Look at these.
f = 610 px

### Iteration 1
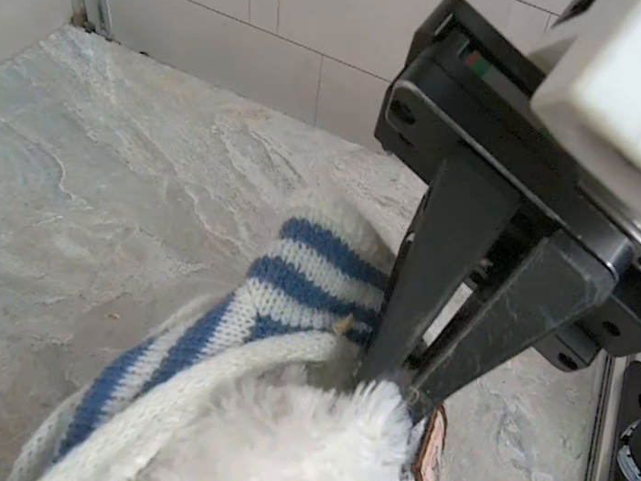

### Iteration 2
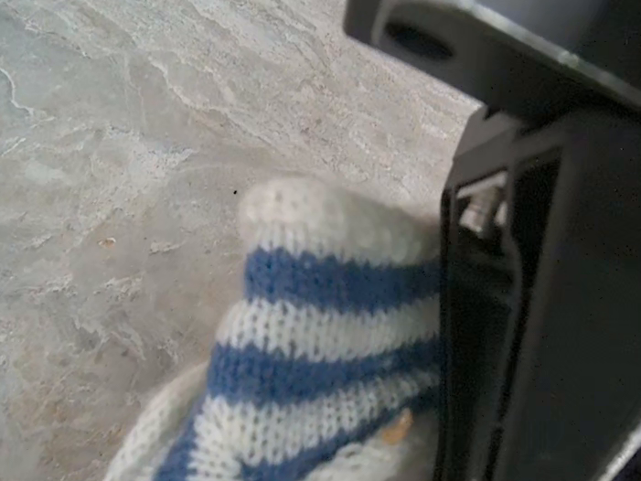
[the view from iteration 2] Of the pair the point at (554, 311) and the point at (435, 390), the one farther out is the point at (435, 390).
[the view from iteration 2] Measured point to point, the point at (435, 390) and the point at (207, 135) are 43.2 centimetres apart.
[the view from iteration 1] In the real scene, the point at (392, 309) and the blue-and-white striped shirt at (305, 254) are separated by 3.6 centimetres, point to point.
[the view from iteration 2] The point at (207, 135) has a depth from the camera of 50.9 centimetres.
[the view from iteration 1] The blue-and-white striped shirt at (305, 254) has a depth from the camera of 17.8 centimetres.
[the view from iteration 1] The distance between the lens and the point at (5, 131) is 67.9 centimetres.
